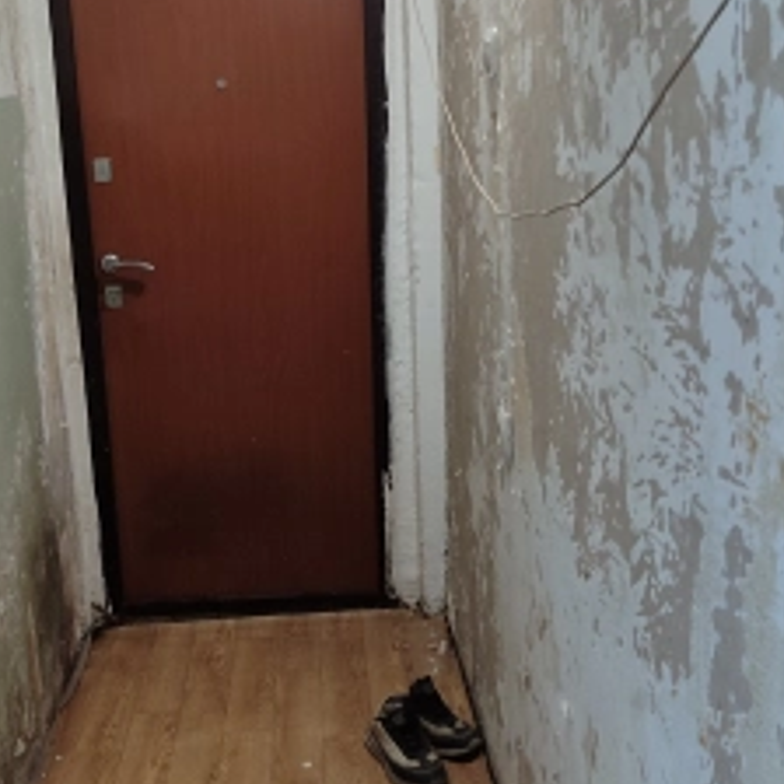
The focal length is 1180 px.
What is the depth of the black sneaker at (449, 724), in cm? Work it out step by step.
Opposite edges: (410, 684), (477, 757)
Real span parallel to the image plane ≈ 22.7 cm
Span in the image = sqrt((477 - 410)^2 + (757 - 684)^2) = 99 px
Depth = focal length * real span / span in the image = 1180 * 22.7 / 99 = 270.6 cm
